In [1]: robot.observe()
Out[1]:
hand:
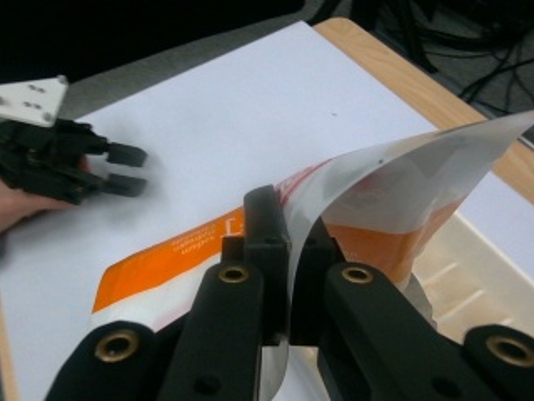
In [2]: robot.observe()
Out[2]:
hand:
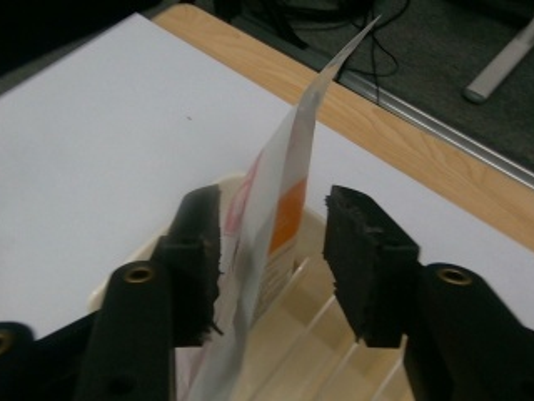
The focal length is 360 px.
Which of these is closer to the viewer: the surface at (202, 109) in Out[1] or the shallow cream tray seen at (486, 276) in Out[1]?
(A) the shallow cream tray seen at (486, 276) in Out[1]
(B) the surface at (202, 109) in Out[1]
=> (A) the shallow cream tray seen at (486, 276) in Out[1]
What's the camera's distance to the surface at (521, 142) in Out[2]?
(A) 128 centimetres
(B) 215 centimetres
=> (A) 128 centimetres
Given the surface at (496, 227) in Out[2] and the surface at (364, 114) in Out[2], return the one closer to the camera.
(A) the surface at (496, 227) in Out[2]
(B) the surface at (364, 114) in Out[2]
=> (A) the surface at (496, 227) in Out[2]
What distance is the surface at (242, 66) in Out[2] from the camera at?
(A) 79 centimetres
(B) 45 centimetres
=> (B) 45 centimetres
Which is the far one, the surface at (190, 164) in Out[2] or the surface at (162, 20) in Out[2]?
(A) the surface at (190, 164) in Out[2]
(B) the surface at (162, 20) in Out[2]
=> (B) the surface at (162, 20) in Out[2]
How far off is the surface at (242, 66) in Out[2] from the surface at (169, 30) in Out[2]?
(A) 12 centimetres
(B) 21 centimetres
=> (A) 12 centimetres
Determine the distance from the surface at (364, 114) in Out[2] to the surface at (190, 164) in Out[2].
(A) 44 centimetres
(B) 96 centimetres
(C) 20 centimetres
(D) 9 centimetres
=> (C) 20 centimetres
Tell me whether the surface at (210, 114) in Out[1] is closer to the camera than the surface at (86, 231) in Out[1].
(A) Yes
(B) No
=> (B) No
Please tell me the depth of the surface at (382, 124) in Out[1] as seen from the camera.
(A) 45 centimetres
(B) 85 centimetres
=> (A) 45 centimetres
